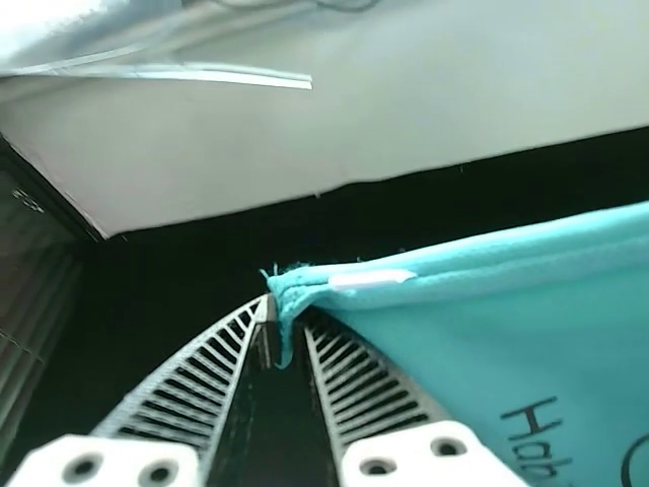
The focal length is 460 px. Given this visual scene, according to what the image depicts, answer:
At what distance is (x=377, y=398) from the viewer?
9.4 cm

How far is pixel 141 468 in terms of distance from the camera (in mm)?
70

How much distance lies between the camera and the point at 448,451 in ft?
0.258

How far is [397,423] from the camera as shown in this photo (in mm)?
89

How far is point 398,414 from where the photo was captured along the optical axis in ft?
0.296

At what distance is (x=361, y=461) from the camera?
74 millimetres

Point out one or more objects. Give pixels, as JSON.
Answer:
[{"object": "shirt", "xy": [487, 325]}]
